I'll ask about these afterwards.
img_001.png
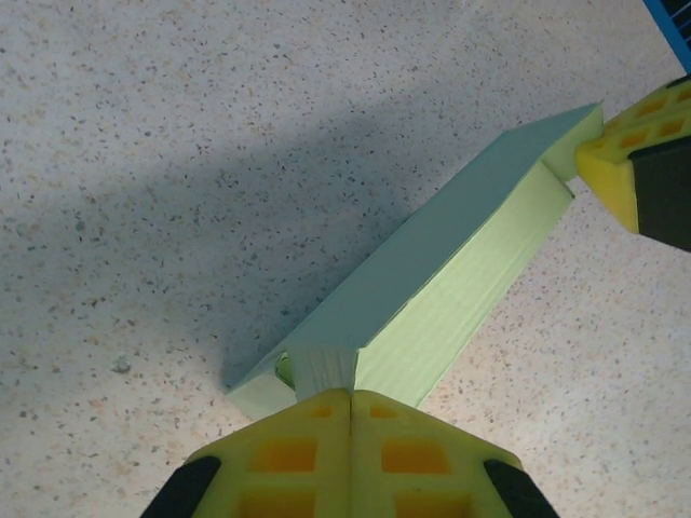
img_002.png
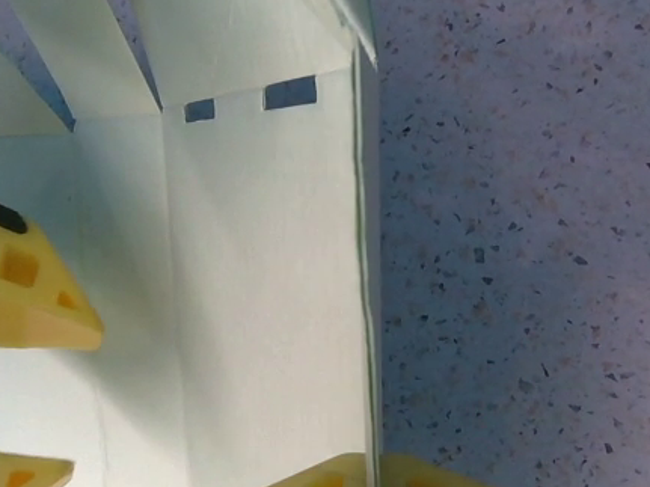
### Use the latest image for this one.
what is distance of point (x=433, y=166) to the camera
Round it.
0.18 m

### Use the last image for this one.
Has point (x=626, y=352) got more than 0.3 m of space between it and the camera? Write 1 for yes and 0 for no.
0

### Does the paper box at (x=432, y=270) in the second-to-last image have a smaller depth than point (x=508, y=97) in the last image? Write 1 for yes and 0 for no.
1

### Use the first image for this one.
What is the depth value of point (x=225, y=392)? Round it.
0.21 m

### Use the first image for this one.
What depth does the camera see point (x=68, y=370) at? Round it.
0.19 m

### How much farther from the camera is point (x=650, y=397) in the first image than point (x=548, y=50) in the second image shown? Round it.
0.14 m

